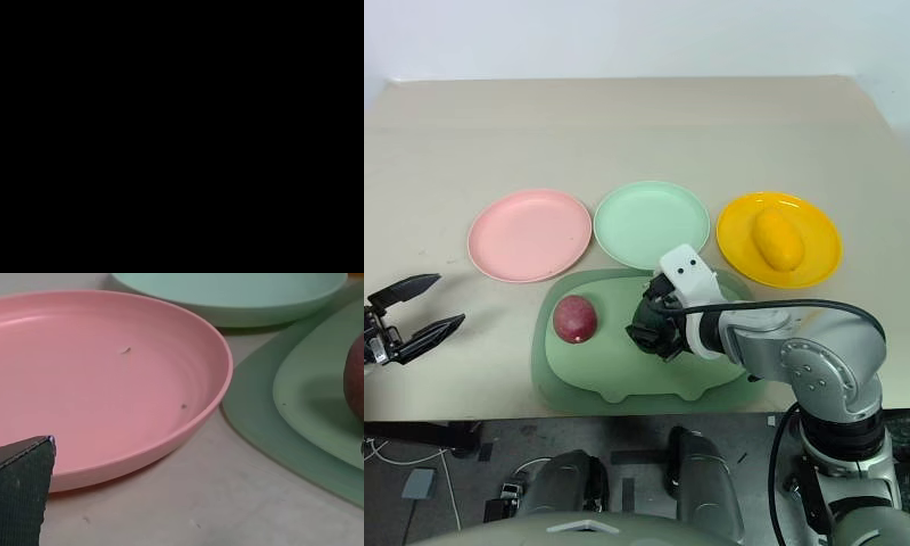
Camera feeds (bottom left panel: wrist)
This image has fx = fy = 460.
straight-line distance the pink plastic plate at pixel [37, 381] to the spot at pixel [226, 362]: 4.2 inches.
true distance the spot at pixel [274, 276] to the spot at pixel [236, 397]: 7.6 inches.
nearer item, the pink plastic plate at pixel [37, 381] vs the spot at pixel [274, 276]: The pink plastic plate at pixel [37, 381].
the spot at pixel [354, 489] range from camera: 7.4 inches.
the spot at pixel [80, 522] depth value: 6.8 inches.
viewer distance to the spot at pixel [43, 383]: 9.9 inches.
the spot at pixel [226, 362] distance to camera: 9.2 inches.
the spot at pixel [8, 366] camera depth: 10.5 inches.
